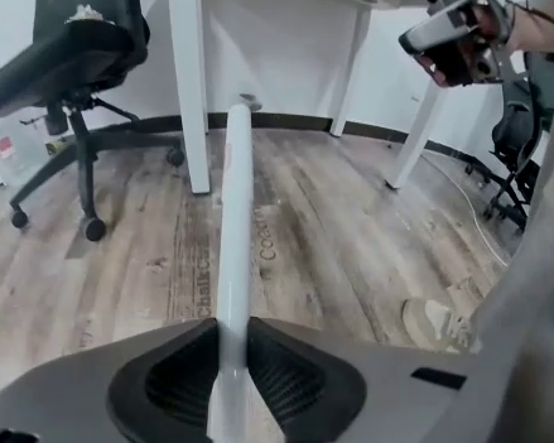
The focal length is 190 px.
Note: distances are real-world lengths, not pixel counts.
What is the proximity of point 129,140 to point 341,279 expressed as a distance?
2.525 feet

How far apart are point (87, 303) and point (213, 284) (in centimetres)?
28.1

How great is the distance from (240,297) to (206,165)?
1.480 ft

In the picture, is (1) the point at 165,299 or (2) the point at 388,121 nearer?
(1) the point at 165,299

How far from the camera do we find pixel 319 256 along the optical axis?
45.2cm

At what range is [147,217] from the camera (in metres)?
0.441

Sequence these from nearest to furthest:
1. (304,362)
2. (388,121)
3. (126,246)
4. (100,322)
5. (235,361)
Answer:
(304,362), (235,361), (100,322), (126,246), (388,121)

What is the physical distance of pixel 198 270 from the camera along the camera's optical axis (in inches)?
14.61

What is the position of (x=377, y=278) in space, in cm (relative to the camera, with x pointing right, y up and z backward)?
(24.3, -13.1, -43.6)

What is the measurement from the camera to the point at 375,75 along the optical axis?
3.047 ft

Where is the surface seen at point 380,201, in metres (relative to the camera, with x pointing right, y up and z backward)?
(0.373, 0.072, -0.672)

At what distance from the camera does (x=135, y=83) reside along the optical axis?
2.067ft

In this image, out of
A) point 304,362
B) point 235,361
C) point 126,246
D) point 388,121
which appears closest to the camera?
point 304,362

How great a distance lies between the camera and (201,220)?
471 millimetres

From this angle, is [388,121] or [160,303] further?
[388,121]

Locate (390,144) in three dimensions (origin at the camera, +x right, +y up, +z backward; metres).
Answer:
(0.787, 0.515, -1.218)

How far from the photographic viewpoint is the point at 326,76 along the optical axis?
889 millimetres

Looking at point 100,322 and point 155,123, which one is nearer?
point 100,322

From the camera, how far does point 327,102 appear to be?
997mm

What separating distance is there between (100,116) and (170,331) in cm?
119.1

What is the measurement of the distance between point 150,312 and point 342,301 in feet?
1.259

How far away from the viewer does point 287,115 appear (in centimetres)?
98.6

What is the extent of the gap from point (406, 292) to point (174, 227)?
1.956ft
